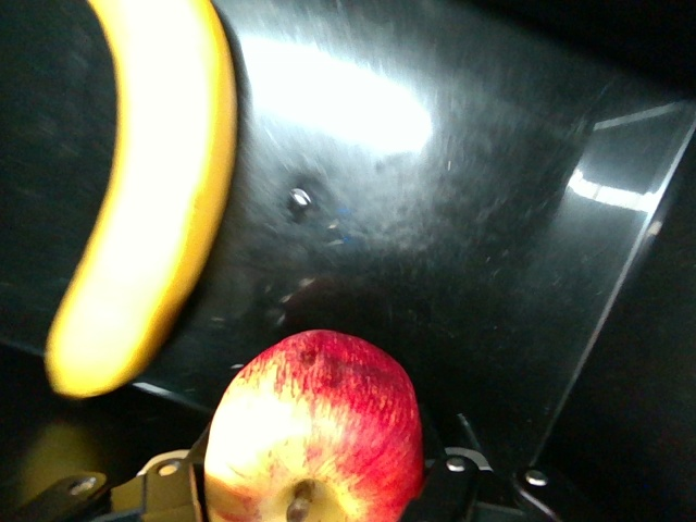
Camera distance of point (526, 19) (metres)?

0.170 metres or so.

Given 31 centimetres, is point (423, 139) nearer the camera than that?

Yes.

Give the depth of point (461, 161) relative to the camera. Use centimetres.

About 18.1 centimetres from the camera.

